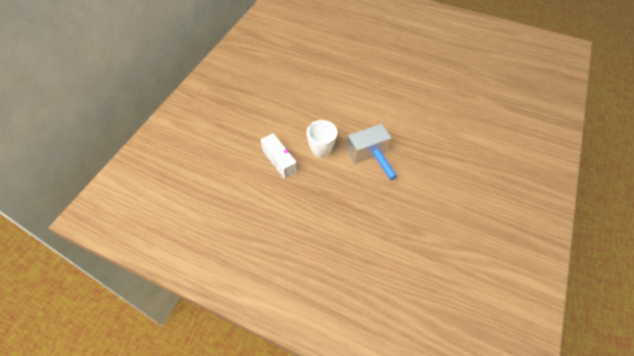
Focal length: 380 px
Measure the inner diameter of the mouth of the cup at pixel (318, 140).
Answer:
About 4.6 centimeters.
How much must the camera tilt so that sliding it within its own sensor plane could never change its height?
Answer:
About 33 deg.
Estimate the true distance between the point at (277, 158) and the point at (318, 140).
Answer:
About 9.1 centimeters.
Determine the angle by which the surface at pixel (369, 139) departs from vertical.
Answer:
About 89 deg.
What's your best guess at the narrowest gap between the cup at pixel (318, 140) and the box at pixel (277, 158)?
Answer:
About 3.9 centimeters.
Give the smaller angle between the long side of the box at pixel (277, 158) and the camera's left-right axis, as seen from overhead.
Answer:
About 55 deg.
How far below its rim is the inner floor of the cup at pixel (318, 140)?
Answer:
About 4.9 centimeters.
